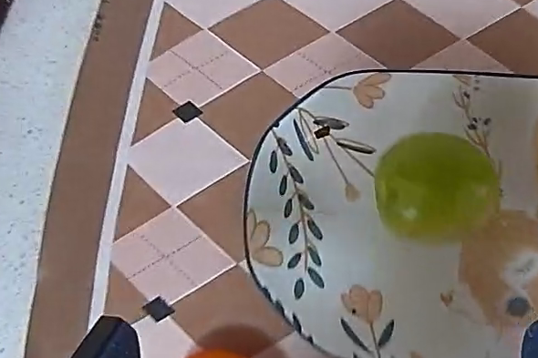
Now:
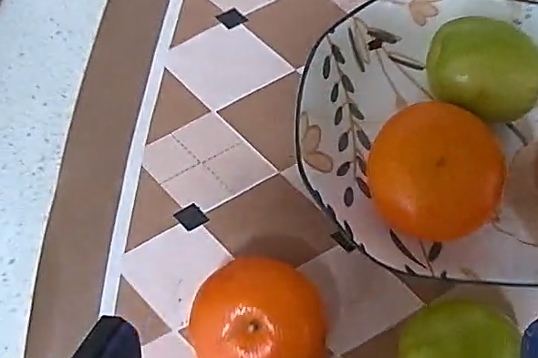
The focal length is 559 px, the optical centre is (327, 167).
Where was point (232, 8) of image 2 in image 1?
[187, 101]
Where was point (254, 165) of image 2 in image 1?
[214, 258]
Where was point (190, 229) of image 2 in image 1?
[157, 320]
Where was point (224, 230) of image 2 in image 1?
[189, 321]
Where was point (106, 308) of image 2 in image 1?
out of view
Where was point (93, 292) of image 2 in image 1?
out of view
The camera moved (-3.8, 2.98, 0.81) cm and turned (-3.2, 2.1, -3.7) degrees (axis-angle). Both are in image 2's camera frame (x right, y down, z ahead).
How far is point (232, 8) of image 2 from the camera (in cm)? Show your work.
In image 1: (187, 101)
Lens distortion: too large to triangulate
Depth ≈ 32.1 cm
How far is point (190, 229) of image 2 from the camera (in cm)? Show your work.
In image 1: (157, 320)
Lens distortion: too large to triangulate
Depth ≈ 28.3 cm
